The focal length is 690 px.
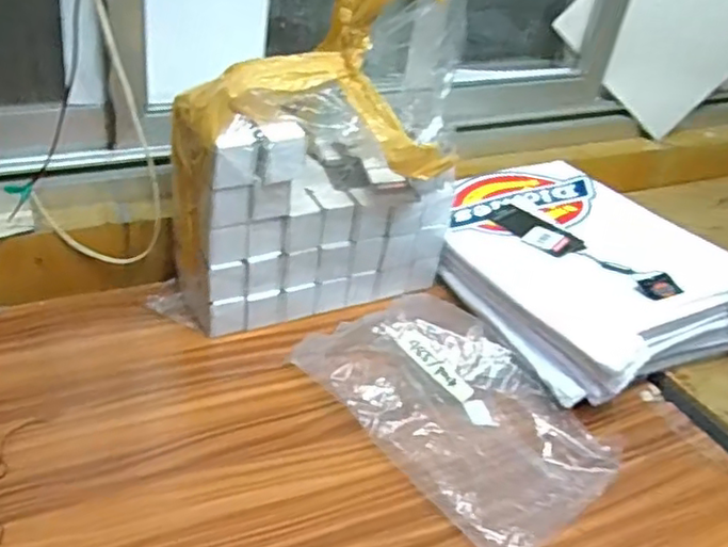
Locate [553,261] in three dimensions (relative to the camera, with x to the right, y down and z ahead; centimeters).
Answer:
(19.8, -1.3, 77.5)

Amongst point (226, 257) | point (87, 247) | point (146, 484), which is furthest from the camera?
point (87, 247)

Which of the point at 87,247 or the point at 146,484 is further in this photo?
the point at 87,247

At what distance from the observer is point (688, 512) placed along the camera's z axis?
0.61 metres

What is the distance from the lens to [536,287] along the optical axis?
741 millimetres

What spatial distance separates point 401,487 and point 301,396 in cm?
12.8

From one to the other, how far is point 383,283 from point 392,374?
0.15 metres

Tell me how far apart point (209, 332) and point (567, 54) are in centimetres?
67.8

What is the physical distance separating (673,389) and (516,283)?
182 mm

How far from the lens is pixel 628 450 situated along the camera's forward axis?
0.65m

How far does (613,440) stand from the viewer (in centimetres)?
66.2

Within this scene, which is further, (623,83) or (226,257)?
(623,83)

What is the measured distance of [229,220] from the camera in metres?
0.64

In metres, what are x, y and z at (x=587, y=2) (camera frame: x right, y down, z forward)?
(0.301, -0.374, 0.993)

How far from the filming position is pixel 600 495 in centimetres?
60.7

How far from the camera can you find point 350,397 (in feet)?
2.06

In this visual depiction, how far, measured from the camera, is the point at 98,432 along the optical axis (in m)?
0.59

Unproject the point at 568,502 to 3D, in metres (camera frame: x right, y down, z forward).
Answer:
(0.163, 0.188, 0.594)

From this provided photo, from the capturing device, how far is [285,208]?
0.66 meters

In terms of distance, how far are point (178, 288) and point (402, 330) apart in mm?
253

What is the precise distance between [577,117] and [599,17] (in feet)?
0.47

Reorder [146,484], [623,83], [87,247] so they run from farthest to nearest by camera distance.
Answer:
1. [623,83]
2. [87,247]
3. [146,484]

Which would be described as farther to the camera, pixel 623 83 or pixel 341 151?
pixel 623 83
